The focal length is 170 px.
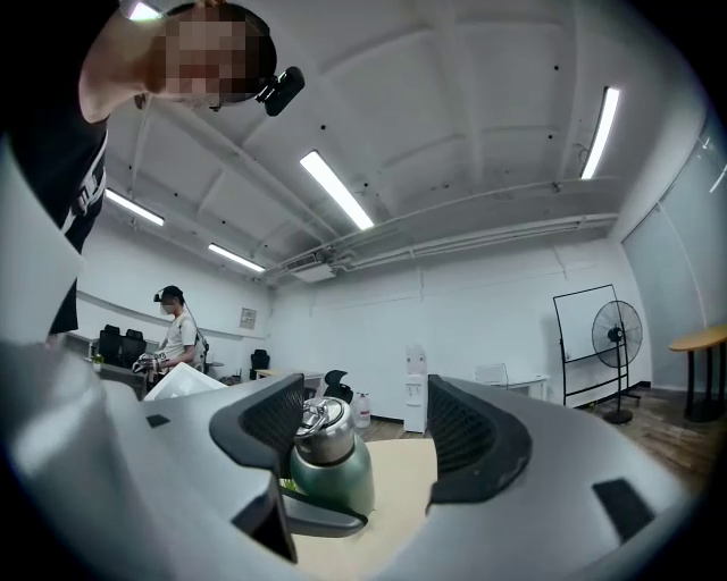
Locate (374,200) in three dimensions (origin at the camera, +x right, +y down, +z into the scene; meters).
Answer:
(0.152, -1.597, 2.765)

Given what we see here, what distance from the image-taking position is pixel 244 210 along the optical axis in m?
2.522

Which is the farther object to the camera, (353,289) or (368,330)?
(353,289)

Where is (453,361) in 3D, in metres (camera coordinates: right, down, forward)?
(1.303, 1.020, 2.281)

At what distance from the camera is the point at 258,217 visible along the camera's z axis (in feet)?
8.894

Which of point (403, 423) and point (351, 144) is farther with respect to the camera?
point (403, 423)

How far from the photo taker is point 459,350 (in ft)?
7.531

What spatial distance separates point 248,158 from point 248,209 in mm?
1102

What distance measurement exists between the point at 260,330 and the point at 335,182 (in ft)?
14.345

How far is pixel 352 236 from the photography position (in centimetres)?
325.0

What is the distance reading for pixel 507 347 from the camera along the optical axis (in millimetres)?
1980

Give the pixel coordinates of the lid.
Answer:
[319,422]

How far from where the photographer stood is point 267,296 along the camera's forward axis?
4664 millimetres

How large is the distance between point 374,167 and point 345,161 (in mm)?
411

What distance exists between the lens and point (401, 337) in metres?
2.766

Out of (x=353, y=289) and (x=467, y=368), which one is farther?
(x=353, y=289)

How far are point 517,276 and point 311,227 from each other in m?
3.573

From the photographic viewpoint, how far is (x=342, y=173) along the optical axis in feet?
7.382
